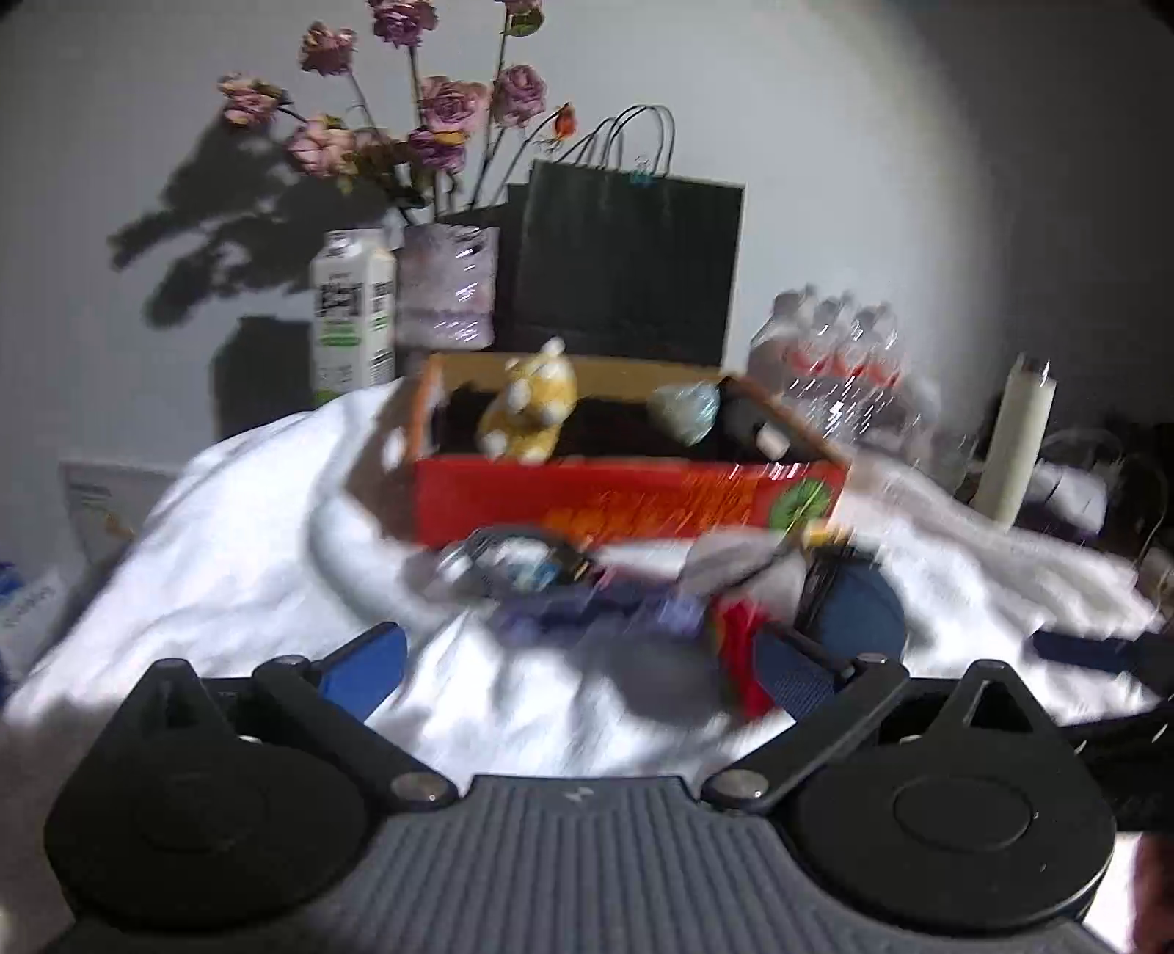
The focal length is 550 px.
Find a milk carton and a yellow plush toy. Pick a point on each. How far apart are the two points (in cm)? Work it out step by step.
Milk carton: pixel (352, 273), depth ~ 50.6 cm
Yellow plush toy: pixel (523, 419), depth ~ 39.7 cm
Difference across the image ~ 26.3 cm
Depth difference = 50.6 - 39.7 = 10.9 cm
Straight-line distance = sqrt(difference across the image**2 + depth difference**2) = sqrt(26.3**2 + 10.9**2) = 28.5 cm
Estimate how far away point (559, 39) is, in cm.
53.4
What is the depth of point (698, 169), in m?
0.611
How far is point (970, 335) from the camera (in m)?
0.685
